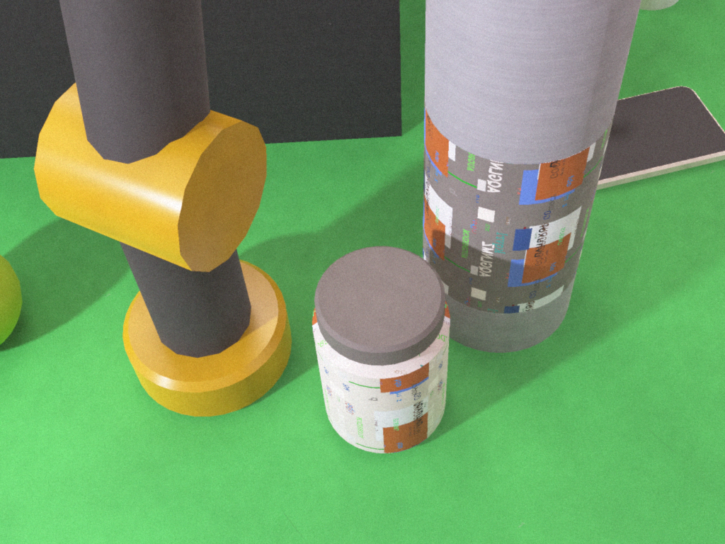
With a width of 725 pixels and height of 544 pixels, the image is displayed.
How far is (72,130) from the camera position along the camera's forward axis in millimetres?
379

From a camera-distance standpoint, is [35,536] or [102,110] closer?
[102,110]

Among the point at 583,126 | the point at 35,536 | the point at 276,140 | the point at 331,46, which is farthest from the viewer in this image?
the point at 276,140

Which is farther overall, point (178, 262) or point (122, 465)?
point (122, 465)

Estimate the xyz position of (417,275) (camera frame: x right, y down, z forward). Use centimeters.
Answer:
(2.6, 0.2, 42.1)

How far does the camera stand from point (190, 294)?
436 mm

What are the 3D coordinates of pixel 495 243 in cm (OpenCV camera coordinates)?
(6.5, -1.4, 43.7)

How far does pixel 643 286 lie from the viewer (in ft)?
1.764

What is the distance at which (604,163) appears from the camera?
1.931ft

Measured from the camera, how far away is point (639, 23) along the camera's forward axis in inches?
27.01

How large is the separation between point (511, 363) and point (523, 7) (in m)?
0.236

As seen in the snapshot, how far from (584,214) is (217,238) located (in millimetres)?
180

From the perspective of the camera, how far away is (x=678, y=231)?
1.843 feet

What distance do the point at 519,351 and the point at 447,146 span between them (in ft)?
0.518

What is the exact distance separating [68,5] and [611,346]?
34.2cm

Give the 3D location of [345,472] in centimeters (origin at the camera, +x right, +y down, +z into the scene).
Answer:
(-0.9, 10.6, 47.4)

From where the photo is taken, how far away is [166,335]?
0.471 meters

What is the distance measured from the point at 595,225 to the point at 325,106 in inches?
7.64

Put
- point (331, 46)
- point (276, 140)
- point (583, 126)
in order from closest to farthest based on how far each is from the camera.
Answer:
point (583, 126)
point (331, 46)
point (276, 140)

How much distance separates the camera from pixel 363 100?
597mm

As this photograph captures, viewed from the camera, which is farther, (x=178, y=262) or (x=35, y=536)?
(x=35, y=536)

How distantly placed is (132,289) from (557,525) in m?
0.287

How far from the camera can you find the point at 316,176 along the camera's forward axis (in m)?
0.605
